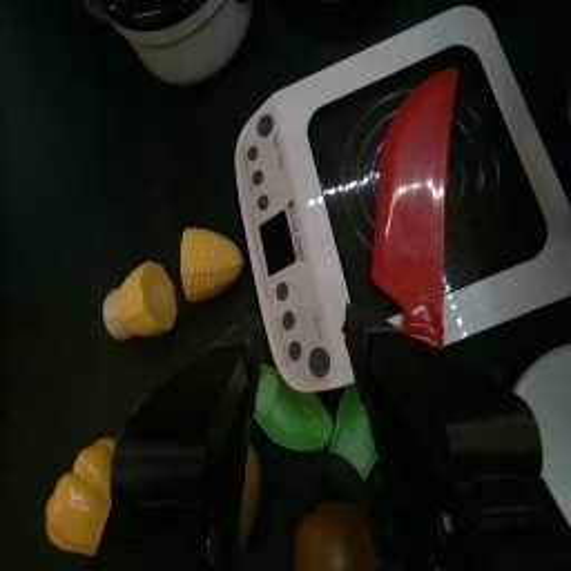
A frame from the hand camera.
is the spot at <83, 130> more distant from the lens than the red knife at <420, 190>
yes
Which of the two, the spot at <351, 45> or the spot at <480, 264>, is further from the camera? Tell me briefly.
Looks like the spot at <351, 45>.
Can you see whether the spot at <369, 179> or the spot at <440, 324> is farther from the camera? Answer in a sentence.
The spot at <369, 179>, it's more distant.
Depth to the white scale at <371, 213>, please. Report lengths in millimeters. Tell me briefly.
208 mm or so.
